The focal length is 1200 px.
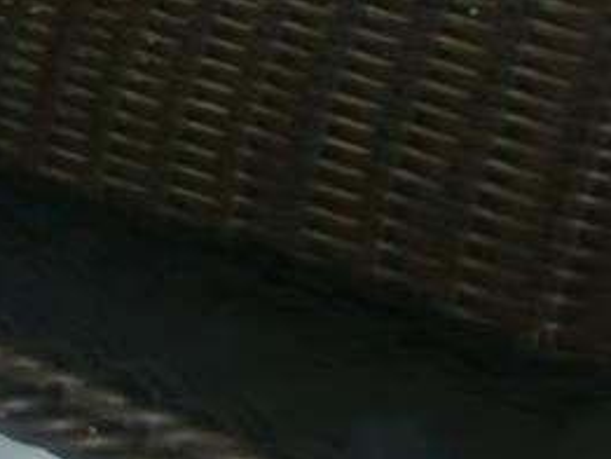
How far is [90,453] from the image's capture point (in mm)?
220

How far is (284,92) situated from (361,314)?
0.211 ft

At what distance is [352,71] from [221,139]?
0.041 meters

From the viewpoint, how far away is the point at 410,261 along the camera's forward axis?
31.0 cm

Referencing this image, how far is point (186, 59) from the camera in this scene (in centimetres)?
33.6

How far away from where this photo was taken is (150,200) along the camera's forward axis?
1.093 feet

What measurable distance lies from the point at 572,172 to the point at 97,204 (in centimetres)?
12.9

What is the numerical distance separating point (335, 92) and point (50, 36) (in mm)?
90

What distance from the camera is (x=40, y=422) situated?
0.223m

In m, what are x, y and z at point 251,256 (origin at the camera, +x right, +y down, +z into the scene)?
(-0.014, 0.007, 0.322)

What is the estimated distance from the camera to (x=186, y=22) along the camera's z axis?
337mm

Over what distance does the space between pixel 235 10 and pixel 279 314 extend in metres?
0.091

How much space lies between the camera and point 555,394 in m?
0.285

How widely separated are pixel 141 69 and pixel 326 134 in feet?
0.195

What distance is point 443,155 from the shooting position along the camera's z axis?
0.311 metres

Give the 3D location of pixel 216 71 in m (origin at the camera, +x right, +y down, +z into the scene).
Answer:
(-0.025, -0.044, 0.333)

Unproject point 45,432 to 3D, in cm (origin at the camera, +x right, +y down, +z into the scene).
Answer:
(-4.8, 3.7, 22.3)

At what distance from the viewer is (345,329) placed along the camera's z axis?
29.7cm
